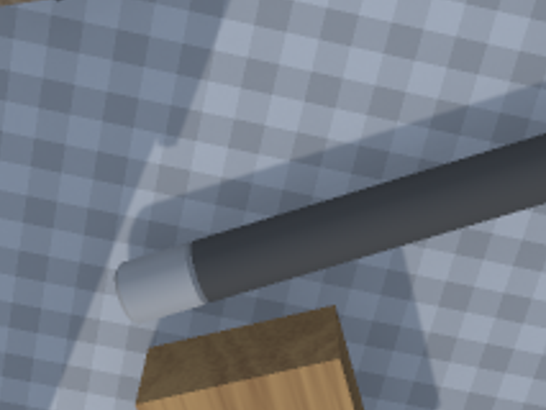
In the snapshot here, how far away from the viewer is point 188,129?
0.18 metres

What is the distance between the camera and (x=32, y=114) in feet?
0.59

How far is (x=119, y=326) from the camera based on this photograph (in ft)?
0.65

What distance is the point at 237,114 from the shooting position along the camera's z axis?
181mm

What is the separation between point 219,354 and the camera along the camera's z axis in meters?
0.19

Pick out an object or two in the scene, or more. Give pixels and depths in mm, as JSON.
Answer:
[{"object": "marker", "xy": [519, 175], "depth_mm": 173}]

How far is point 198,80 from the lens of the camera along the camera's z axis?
7.04 inches
